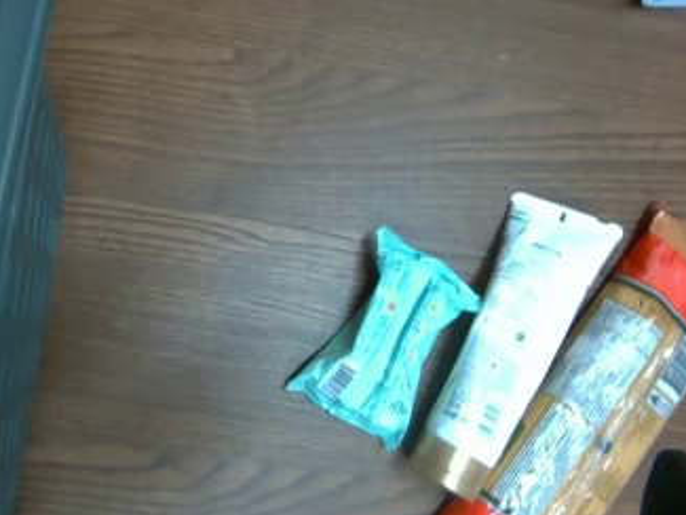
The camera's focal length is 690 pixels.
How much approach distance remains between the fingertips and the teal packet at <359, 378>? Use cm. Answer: Still 28.5 cm.
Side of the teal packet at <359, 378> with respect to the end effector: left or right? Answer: Easy: right.
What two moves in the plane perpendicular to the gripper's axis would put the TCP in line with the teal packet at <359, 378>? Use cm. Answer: Move the gripper 5.6 cm right and 19.8 cm down.
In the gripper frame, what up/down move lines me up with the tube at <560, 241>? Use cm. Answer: In the gripper frame, the vertical correction needed to align with the tube at <560, 241> is 13.1 cm down.
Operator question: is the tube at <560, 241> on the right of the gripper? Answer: Yes
